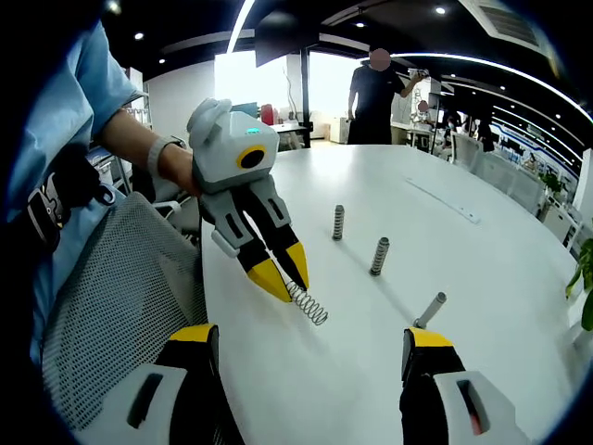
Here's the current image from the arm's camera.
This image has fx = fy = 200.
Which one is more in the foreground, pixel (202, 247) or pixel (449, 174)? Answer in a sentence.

Checking pixel (202, 247) against pixel (449, 174), the one with less depth is pixel (202, 247).

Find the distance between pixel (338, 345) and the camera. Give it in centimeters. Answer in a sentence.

As far as I can tell, pixel (338, 345) is 17.7 centimetres from the camera.

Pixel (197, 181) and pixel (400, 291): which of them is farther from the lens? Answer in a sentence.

Out of pixel (197, 181) and pixel (400, 291), the one further from the camera is pixel (400, 291).

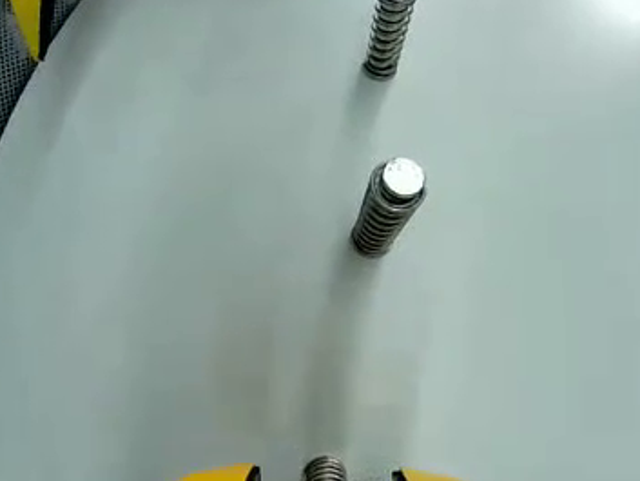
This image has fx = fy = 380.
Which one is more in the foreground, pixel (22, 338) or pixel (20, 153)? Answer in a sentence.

Checking pixel (22, 338) against pixel (20, 153), the one with less depth is pixel (22, 338).

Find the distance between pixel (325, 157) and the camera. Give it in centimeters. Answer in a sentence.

As far as I can tell, pixel (325, 157) is 16.4 centimetres from the camera.

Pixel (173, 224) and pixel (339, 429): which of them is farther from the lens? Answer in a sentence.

Out of pixel (173, 224) and pixel (339, 429), the one further from the camera is pixel (173, 224).

